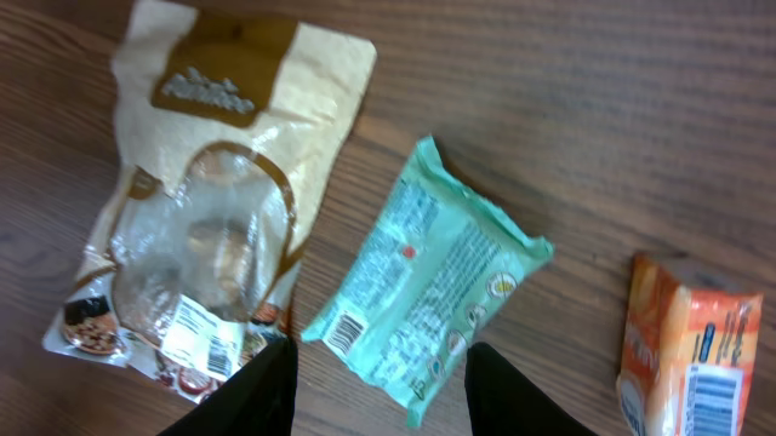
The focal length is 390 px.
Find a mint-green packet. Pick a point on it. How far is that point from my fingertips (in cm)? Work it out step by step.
Where the fingertips would meet: pixel (383, 360), depth ≈ 9.5 cm
Mint-green packet: pixel (449, 256), depth ≈ 17.5 cm
Ahead = object depth - fingertip depth = 17.5 - 9.5 = 8.0 cm
Right of the fingertips ≈ 2.9 cm
Down from the fingertips ≈ -1.7 cm
Distance = √(ahead² + right² + down²) = √(8.0² + 2.9² + (-1.7)²) = 8.7 cm
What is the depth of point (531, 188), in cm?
18.9
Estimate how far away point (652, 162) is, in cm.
17.3
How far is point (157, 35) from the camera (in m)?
0.237
